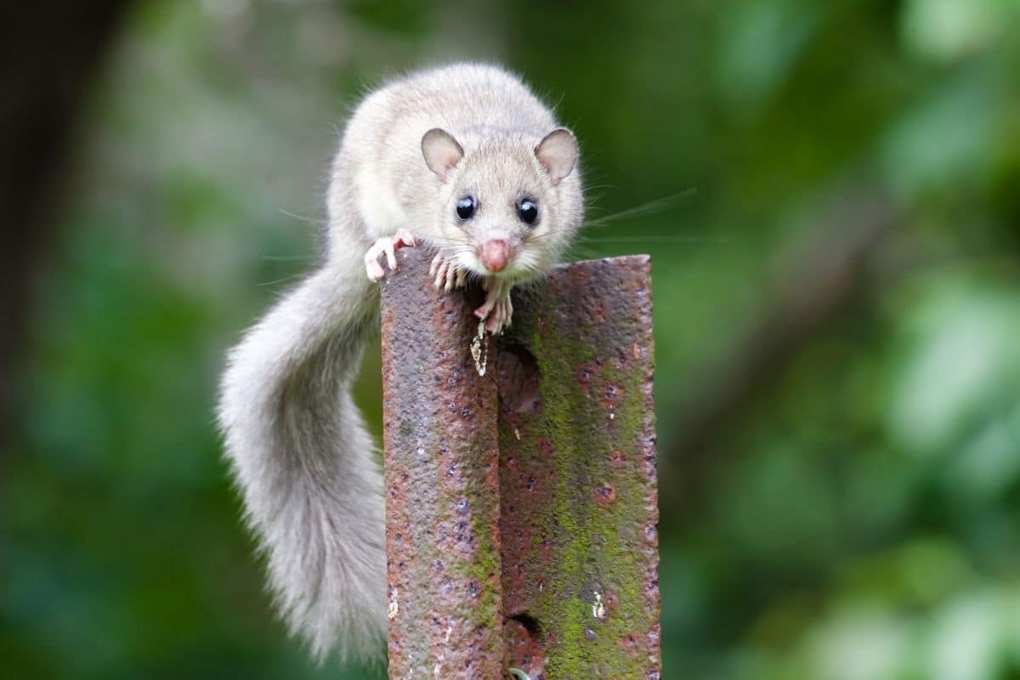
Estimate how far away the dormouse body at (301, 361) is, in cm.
284.5
